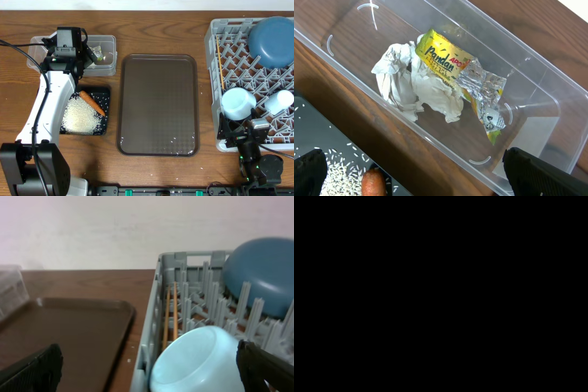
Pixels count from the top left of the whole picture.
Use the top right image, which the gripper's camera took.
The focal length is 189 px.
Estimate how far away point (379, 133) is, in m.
0.251
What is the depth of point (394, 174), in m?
0.244
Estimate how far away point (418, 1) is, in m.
0.232
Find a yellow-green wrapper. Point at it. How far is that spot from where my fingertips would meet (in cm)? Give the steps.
Where the fingertips would meet: at (412, 158), depth ≈ 9.5 cm
Yellow-green wrapper: at (450, 60), depth ≈ 24.1 cm
Forward = object depth − fingertip depth = 24.1 − 9.5 = 14.6 cm
Right of the fingertips ≈ 4.7 cm
Down from the fingertips ≈ -7.5 cm
Distance = √(forward² + right² + down²) = √(14.6² + 4.7² + (-7.5)²) = 17.1 cm
